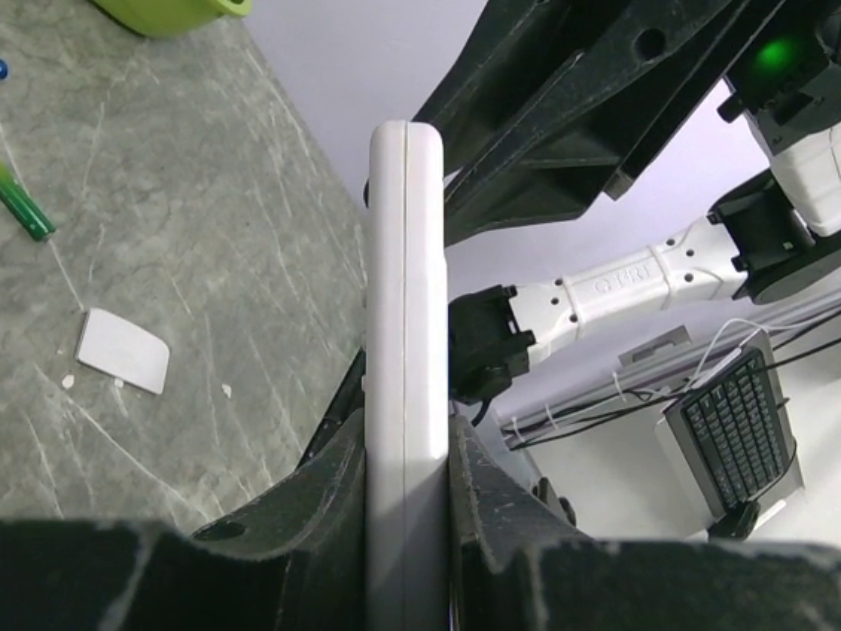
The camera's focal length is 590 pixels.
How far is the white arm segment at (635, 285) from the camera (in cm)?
48.3
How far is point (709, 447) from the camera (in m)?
0.802
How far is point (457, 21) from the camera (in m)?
0.674
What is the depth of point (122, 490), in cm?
27.6
